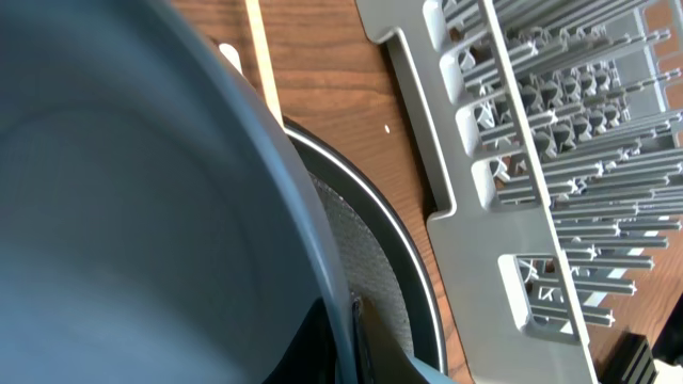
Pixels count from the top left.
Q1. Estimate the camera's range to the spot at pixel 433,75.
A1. 24.9 cm.

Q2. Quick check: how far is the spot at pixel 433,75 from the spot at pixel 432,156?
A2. That's roughly 6.1 cm.

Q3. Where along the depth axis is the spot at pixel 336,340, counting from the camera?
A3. The depth is 7.4 cm.

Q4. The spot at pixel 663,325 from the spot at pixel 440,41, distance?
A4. Around 66.4 cm, point to point.

